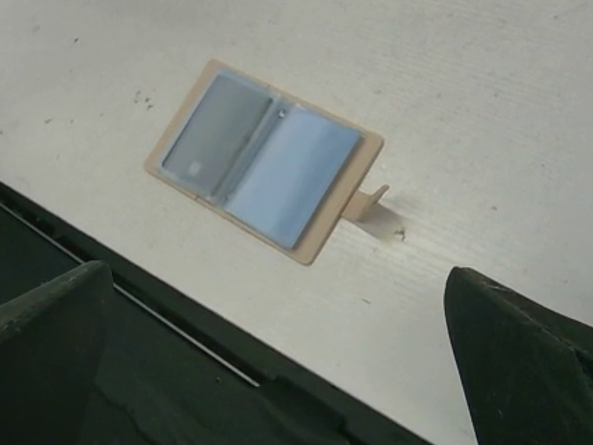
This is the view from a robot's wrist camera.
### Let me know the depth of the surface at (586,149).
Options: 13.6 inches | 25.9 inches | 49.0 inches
13.6 inches

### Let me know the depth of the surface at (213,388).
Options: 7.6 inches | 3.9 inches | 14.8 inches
14.8 inches

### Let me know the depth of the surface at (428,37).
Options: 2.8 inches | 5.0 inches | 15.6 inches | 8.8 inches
15.6 inches

